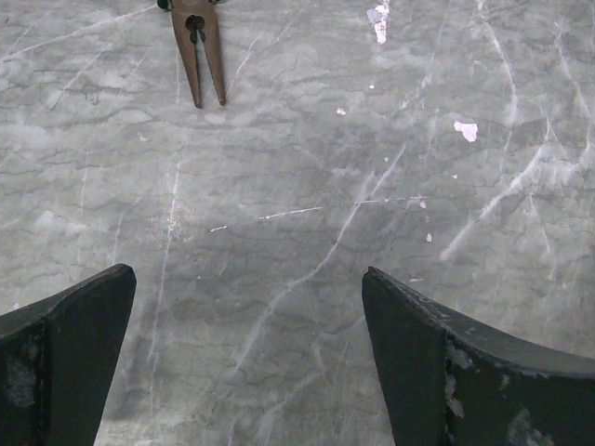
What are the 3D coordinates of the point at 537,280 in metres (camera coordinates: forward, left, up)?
(0.185, -0.105, -0.025)

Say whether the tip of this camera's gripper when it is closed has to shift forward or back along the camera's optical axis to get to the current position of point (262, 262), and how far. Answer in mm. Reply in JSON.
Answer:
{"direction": "forward", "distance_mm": 27}

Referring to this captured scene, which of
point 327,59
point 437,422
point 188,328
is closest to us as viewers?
point 437,422

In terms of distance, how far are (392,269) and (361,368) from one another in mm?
44

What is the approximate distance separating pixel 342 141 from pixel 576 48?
145 mm

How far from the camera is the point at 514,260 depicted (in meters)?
0.187

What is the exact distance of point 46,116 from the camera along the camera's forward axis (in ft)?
0.613

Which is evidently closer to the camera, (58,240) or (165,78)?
(58,240)

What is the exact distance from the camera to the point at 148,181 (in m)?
0.181

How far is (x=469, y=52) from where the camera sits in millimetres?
223

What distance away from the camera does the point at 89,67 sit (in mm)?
198

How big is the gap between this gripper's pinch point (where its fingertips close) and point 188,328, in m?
0.039

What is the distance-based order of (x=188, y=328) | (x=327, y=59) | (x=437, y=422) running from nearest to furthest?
(x=437, y=422)
(x=188, y=328)
(x=327, y=59)

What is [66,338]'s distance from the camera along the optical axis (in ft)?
0.306

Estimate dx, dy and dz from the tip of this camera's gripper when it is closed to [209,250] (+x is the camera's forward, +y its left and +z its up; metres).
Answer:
(0.026, 0.020, 0.006)

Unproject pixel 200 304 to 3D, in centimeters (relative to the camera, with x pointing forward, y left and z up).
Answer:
(16.6, 4.1, -3.4)

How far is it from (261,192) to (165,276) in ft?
0.188

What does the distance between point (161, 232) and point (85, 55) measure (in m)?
0.108

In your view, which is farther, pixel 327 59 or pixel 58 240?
pixel 327 59

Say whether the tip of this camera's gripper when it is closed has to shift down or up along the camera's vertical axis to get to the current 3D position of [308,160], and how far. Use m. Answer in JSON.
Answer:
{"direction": "up", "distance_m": 0.048}

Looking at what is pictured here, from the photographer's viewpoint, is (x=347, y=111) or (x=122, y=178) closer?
(x=122, y=178)

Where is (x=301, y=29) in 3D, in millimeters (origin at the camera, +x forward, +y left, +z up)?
(218, -2, 105)

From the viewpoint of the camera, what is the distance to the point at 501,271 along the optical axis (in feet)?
0.606

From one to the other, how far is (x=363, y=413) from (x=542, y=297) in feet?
0.307

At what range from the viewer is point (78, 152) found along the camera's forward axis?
7.19 inches

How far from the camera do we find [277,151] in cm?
19.3

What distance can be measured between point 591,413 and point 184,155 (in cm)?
17.2
